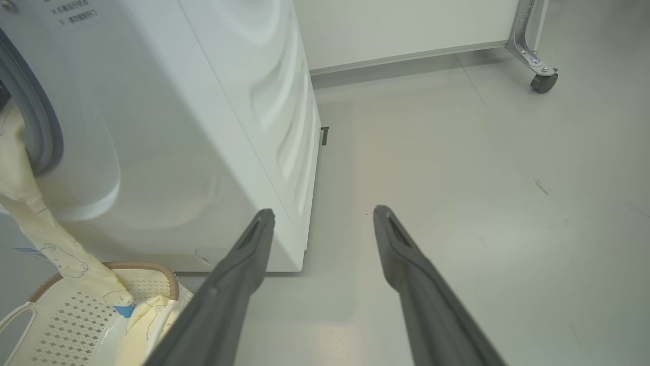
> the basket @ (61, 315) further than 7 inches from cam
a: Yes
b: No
a
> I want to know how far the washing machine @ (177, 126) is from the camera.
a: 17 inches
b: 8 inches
b
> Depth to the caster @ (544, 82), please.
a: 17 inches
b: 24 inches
b
